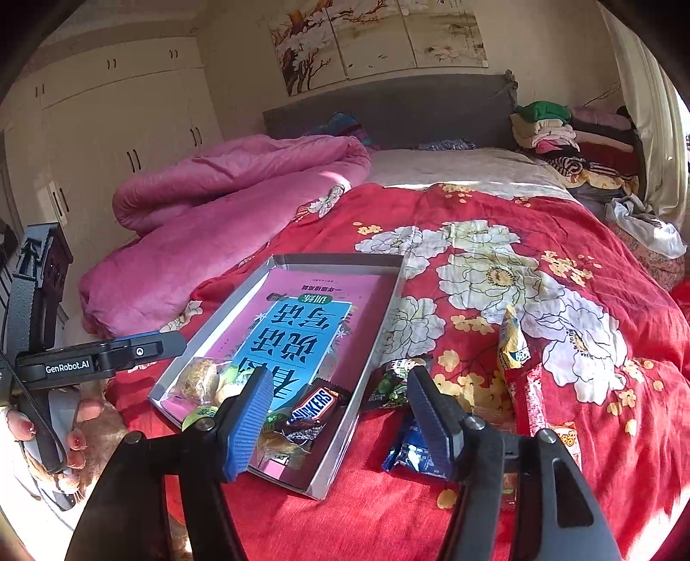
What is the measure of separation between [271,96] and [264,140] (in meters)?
1.782

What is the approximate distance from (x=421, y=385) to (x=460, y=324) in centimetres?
18.6

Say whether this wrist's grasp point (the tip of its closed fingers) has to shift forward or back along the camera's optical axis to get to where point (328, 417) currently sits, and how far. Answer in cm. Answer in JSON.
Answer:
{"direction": "forward", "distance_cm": 6.6}

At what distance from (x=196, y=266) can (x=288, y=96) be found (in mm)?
2388

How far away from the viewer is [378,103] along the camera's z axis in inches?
63.96

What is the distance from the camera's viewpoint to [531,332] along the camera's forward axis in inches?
8.50

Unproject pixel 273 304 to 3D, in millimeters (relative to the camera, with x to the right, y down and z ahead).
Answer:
(-98, 4, 370)

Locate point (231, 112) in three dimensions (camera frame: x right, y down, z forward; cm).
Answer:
(-118.8, -203.8, 213.3)

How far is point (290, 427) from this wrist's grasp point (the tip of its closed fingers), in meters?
0.077

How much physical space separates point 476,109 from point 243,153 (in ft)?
5.540

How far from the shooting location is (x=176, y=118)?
69.79 inches

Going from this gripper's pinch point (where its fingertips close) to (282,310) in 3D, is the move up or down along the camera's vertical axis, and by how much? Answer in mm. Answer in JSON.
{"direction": "up", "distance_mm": 25}

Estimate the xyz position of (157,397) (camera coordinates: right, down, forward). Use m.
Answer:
(-0.218, 0.113, 0.243)

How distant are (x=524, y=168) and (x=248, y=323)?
3.818 ft

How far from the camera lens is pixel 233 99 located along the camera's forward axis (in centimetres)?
203.4

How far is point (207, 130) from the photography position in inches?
84.61

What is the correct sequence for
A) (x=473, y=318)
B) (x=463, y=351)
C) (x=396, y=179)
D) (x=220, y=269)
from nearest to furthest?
(x=463, y=351), (x=473, y=318), (x=220, y=269), (x=396, y=179)

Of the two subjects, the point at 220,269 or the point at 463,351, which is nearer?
the point at 463,351

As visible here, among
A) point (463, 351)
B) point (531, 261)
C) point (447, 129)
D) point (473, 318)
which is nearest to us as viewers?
point (463, 351)

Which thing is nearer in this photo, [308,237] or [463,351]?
[463,351]

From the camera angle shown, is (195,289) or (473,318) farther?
(195,289)

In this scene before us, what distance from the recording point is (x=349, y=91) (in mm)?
1655

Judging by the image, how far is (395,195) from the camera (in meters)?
0.643

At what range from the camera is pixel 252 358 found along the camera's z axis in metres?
0.293

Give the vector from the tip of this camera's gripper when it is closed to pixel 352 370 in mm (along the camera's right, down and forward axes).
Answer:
(9, 30, 125)

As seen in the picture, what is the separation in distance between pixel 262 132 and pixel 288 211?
89.99 inches

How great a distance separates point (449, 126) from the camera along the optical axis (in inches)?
59.38
